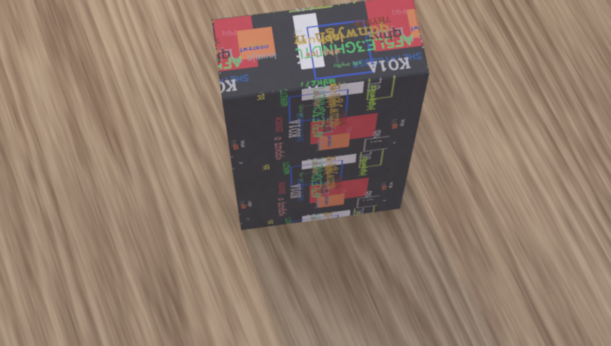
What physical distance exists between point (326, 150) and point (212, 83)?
147mm

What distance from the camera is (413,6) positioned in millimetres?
514

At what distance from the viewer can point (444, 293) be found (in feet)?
2.077

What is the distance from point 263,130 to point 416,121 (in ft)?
0.247

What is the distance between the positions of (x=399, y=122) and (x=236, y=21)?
0.094 metres

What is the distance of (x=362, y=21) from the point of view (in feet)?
1.676

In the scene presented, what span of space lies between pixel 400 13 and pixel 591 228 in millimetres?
210

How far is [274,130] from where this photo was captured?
53.2 cm

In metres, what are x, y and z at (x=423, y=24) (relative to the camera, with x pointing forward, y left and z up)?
(0.702, -0.074, 0.093)

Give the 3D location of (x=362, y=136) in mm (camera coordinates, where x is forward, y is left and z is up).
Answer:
(553, -28, 18)

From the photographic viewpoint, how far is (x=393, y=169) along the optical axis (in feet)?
1.957

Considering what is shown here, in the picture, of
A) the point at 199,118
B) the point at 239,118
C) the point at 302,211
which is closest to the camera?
the point at 239,118

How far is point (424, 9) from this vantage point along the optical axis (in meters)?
0.707

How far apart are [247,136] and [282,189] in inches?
2.84

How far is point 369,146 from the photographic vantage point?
565mm

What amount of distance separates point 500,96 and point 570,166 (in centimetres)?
6.0

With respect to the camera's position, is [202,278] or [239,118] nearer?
[239,118]

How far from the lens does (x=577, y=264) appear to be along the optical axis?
64.0cm

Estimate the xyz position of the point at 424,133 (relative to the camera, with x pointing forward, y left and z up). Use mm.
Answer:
(672, -71, 23)

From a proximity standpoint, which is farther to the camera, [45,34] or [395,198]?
[45,34]

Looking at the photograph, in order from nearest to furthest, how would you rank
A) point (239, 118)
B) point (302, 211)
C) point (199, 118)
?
point (239, 118) → point (302, 211) → point (199, 118)

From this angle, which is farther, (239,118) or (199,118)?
(199,118)

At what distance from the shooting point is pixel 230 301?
631mm
